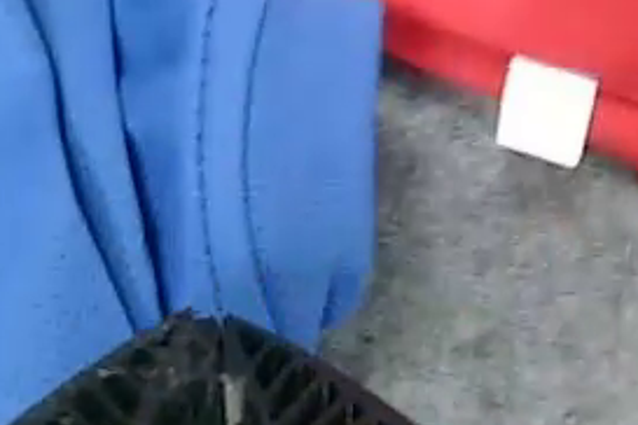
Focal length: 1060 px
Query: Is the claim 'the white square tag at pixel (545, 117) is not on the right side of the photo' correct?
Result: no
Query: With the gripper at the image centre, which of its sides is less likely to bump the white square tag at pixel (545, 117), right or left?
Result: left
